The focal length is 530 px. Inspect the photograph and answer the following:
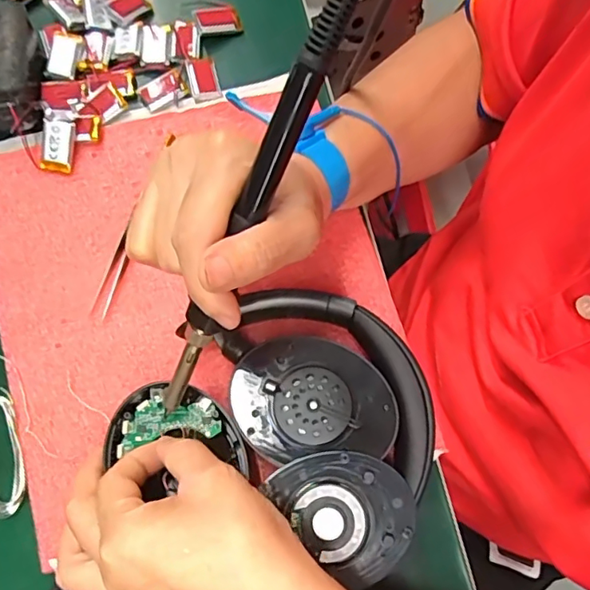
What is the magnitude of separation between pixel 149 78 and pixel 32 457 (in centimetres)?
26.6

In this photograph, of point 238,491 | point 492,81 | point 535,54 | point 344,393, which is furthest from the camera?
point 492,81

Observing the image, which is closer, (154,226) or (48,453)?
(154,226)

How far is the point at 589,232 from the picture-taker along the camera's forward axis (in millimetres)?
260

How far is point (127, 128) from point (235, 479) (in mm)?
256

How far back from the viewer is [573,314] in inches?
10.30

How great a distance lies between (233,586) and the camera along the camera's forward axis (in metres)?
0.197

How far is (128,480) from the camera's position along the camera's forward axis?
0.240 m

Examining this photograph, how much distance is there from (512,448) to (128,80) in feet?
1.152

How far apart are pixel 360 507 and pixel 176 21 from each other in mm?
352

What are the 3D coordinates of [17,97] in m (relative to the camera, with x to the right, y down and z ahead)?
(-0.174, -0.121, 0.359)

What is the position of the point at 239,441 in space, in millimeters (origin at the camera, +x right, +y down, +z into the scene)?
(-30, 80, 280)

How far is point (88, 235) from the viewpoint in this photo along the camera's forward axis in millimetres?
348

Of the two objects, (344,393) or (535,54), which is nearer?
(344,393)

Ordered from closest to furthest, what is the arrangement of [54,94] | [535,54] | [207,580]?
[207,580] → [535,54] → [54,94]

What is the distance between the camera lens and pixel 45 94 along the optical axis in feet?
1.296

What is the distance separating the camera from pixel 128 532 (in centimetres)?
20.6

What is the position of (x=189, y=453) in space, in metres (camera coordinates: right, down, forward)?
(-0.050, 0.076, 0.244)

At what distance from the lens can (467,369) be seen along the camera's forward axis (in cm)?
35.8

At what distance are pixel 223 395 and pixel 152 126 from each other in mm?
189

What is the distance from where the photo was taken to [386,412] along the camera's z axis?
0.278 meters

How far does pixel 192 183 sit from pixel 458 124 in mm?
205

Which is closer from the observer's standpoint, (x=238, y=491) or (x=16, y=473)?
(x=238, y=491)
